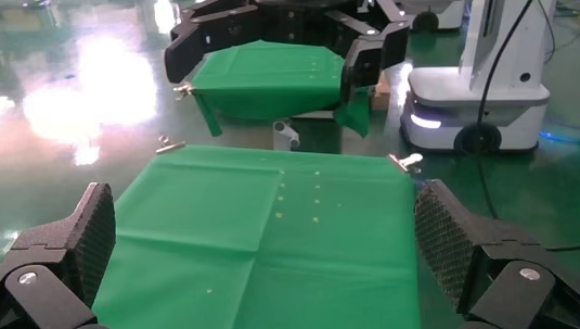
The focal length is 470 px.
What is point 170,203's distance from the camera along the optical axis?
3.247 ft

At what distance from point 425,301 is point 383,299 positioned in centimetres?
6.8

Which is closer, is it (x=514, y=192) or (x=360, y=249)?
(x=360, y=249)

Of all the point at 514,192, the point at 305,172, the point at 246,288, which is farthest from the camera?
the point at 514,192

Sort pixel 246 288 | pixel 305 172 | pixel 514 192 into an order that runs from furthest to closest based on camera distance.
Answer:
pixel 514 192, pixel 305 172, pixel 246 288

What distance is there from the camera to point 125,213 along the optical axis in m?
0.964

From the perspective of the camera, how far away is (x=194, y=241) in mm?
887

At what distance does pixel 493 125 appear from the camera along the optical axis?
9.245 feet

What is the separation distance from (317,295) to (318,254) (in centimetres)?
10.2

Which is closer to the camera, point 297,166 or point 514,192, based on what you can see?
point 297,166

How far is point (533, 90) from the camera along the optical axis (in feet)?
8.932

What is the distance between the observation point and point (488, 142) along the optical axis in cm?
287.2

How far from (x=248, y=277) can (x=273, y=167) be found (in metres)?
0.375

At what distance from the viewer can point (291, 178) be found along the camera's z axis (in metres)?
1.090

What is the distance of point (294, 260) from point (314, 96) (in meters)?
1.019

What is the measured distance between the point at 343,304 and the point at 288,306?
8.8 centimetres

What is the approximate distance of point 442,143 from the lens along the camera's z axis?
289.5 cm

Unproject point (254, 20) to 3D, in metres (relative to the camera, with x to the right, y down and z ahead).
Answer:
(-0.026, -0.100, 0.330)

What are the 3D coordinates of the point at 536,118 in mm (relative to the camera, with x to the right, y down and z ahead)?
(1360, -253, 2803)

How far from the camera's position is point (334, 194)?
104.4cm

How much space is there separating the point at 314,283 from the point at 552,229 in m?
1.788

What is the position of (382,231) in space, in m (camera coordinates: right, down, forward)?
(0.175, 0.131, 0.939)
